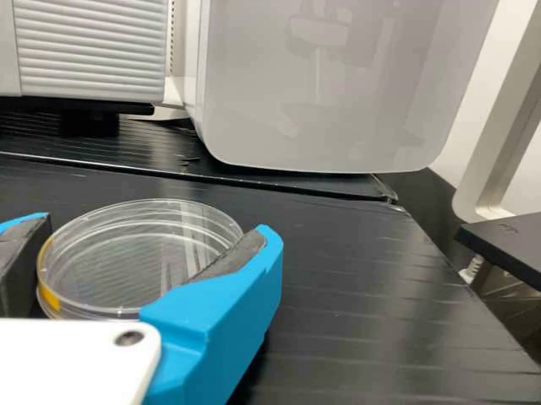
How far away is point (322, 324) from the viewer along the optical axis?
0.457ft

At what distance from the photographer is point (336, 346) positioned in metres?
0.132

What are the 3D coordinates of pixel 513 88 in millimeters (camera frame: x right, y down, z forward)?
(154, -73, 237)

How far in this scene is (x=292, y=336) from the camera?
133mm

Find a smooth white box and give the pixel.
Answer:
(330,84)

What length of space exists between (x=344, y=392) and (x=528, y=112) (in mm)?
218

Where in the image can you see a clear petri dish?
(128, 254)

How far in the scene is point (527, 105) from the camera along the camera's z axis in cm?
23.5

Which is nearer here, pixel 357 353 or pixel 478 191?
pixel 357 353

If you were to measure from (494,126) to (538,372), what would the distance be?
0.160 metres

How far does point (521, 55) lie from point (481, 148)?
0.206 feet

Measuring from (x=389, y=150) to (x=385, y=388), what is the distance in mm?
191

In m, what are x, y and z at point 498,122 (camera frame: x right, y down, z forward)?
(0.147, -0.051, 0.241)

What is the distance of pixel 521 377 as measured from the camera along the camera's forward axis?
136mm

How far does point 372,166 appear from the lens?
0.278 meters

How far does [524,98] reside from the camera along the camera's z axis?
0.762 feet

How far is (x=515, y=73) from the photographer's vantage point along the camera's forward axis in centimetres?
23.9
